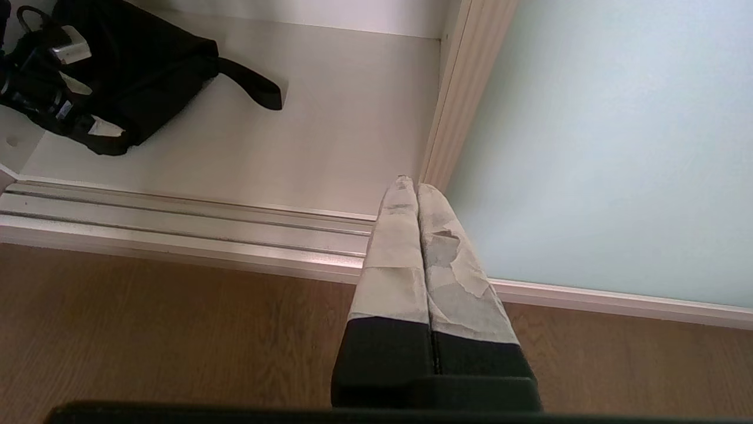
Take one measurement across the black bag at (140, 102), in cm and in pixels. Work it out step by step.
True span: about 27.7 cm
Edges: (116, 154), (176, 26)
Span in the image = sqrt((176 - 116)^2 + (154 - 26)^2) = 141 px
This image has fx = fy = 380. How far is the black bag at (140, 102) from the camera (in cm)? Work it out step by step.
Distance from the camera = focal length * true span / span in the image = 380 * 27.7 / 141 = 74.7 cm
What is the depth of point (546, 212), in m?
0.394
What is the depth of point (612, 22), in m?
0.196
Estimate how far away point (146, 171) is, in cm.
69.9
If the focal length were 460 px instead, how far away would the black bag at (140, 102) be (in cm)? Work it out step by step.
Distance from the camera = focal length * true span / span in the image = 460 * 27.7 / 141 = 90.4 cm
